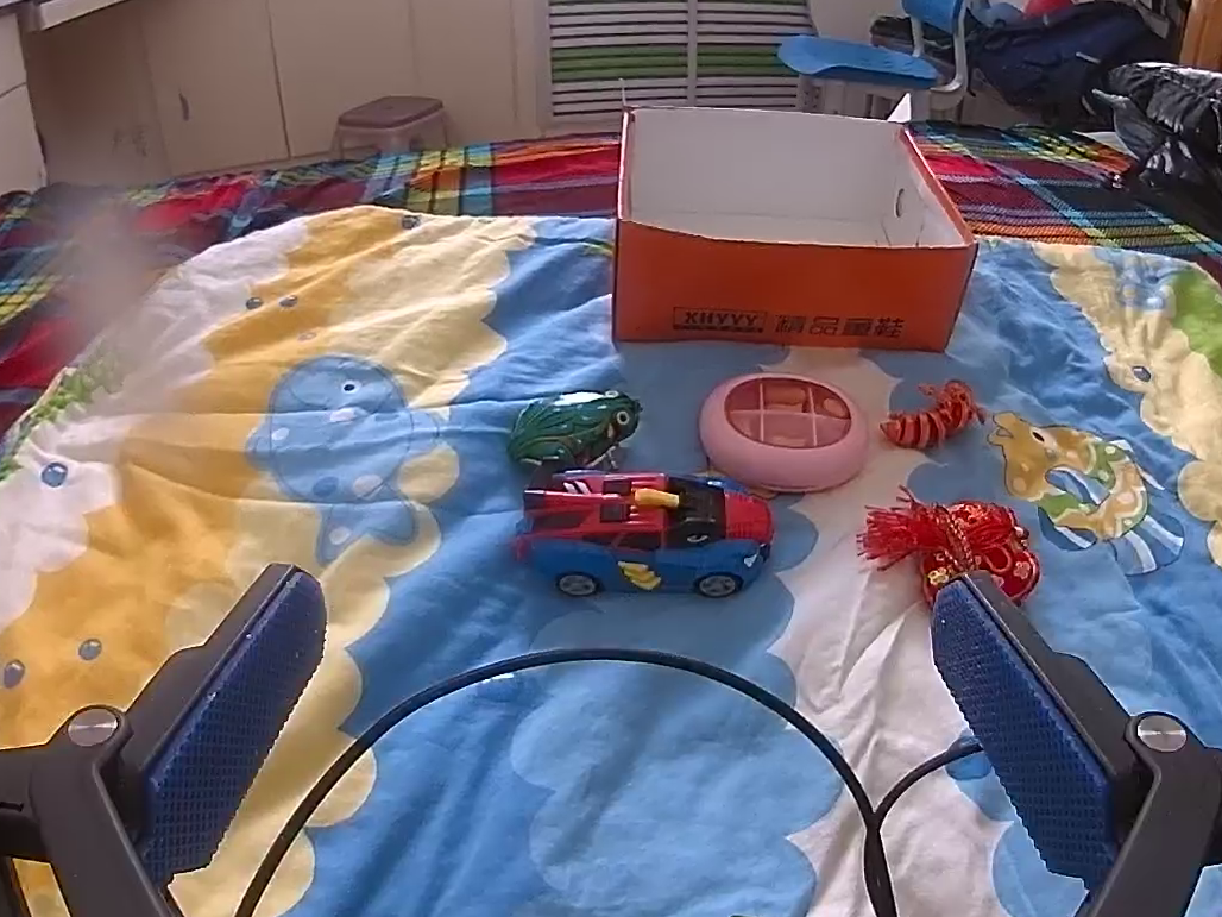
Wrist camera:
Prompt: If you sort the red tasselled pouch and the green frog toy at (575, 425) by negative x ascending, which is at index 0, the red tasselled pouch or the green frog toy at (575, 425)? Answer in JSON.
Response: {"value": "the red tasselled pouch"}

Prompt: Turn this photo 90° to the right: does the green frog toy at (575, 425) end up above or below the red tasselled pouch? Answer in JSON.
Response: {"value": "above"}

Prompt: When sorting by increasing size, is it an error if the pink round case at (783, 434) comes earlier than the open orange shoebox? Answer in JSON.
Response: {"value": "no"}

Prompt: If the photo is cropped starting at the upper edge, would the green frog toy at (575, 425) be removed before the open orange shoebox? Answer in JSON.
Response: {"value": "no"}

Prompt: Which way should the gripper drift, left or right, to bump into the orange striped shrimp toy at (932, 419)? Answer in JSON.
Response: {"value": "right"}

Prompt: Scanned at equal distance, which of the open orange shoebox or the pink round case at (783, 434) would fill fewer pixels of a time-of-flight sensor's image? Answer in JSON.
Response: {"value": "the pink round case"}

